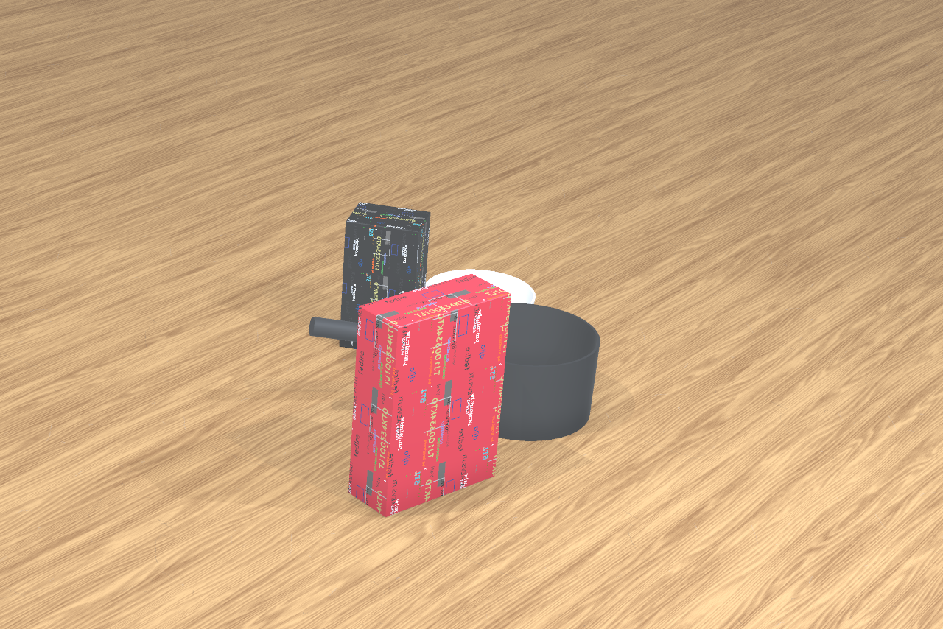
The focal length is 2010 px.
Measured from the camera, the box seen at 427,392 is 2.1 m away.
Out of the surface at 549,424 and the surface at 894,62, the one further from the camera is the surface at 894,62.
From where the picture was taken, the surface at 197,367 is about 2.4 m away.
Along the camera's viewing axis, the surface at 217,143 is 3.1 m out.
